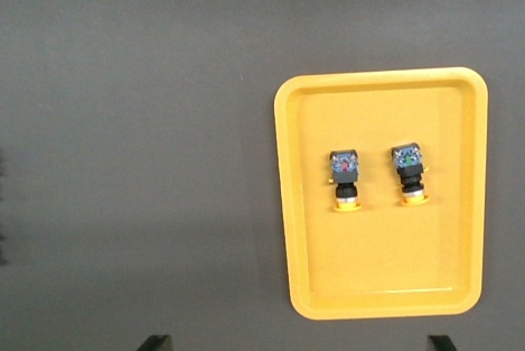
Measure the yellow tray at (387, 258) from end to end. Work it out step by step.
True size ≈ 33.6 cm
Edge pixels: (379, 71), (392, 316)
Size in the image = √((392 − 379)² + (316 − 71)²) = 245 px
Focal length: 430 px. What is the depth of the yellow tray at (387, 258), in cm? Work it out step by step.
Distance from the camera = focal length × true size / size in the image = 430 × 33.6 / 245 = 59.0 cm
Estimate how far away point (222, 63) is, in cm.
56.4
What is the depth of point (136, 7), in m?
0.551
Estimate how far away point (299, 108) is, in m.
0.571
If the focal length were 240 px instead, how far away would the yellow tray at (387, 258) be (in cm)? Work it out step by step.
Distance from the camera = focal length × true size / size in the image = 240 × 33.6 / 245 = 32.9 cm
